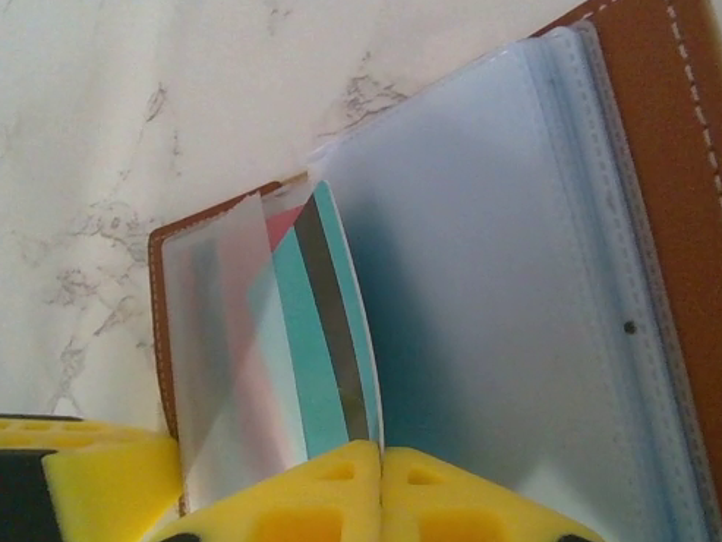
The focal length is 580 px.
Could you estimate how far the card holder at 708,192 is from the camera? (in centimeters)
About 7.8 cm
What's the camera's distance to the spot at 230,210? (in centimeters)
About 15.5 cm
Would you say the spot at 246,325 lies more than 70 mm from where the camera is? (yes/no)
Yes
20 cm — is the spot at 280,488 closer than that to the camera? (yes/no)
Yes
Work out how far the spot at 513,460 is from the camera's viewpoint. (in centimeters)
About 9.5 cm
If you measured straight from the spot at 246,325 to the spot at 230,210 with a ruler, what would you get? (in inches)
About 1.3 in
